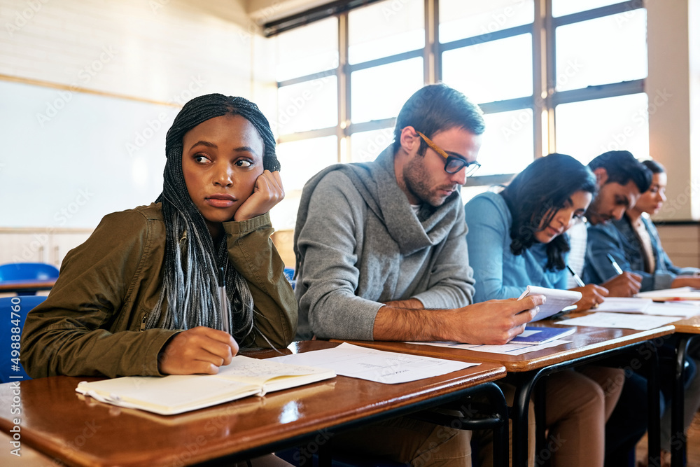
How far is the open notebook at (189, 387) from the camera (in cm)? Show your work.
Endpoints: (76, 390), (335, 375)
True span: about 36.2 cm
Span in the image = sqrt((335 - 76)^2 + (390 - 375)^2) = 259 px
Focal length: about 600 px
Distance = focal length * true span / span in the image = 600 * 36.2 / 259 = 83.9 cm
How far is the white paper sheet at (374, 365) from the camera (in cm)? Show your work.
Endpoints: (270, 358), (478, 364)
True span: about 36.7 cm
Span in the image = sqrt((478 - 270)^2 + (364 - 358)^2) = 208 px
Distance = focal length * true span / span in the image = 600 * 36.7 / 208 = 105.9 cm
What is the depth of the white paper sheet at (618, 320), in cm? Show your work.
Endpoints: (556, 323), (680, 317)
True span: about 36.9 cm
Span in the image = sqrt((680 - 556)^2 + (323 - 317)^2) = 124 px
Distance = focal length * true span / span in the image = 600 * 36.9 / 124 = 178.5 cm
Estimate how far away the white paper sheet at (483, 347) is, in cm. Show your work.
Endpoints: (409, 343), (568, 340)
True span: about 34.0 cm
Span in the image = sqrt((568 - 409)^2 + (343 - 340)^2) = 159 px
Distance = focal length * true span / span in the image = 600 * 34.0 / 159 = 128.3 cm
